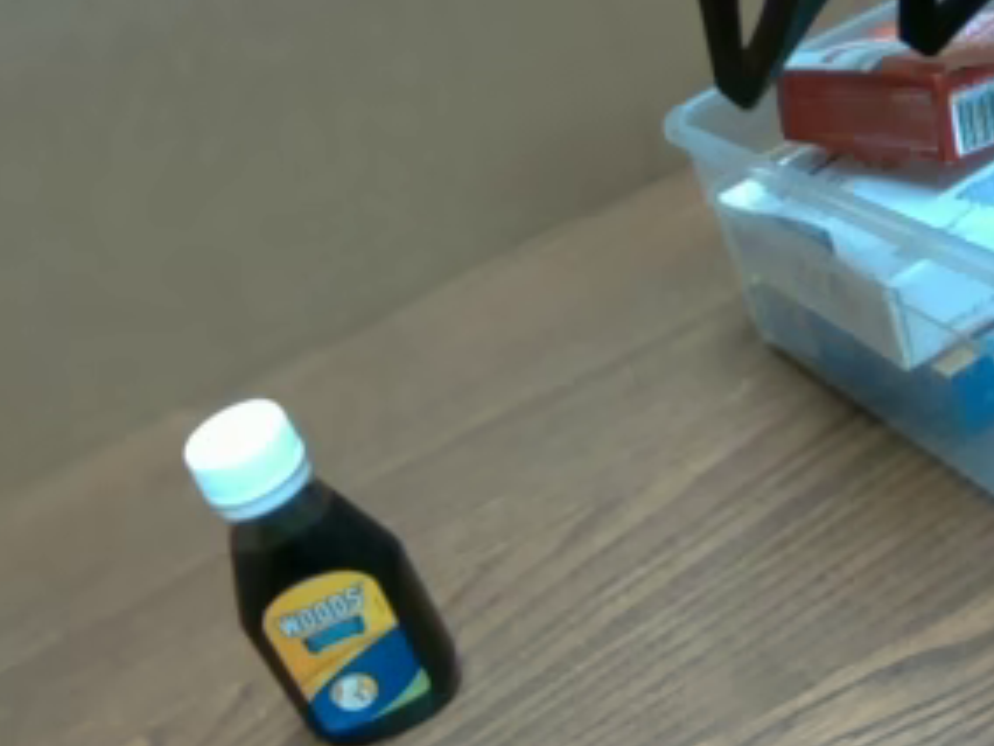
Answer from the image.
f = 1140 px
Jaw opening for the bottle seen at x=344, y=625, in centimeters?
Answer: 4.8 centimeters
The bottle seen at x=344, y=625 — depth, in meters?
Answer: 0.326 meters
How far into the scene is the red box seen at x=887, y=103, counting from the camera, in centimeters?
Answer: 34.8 centimeters
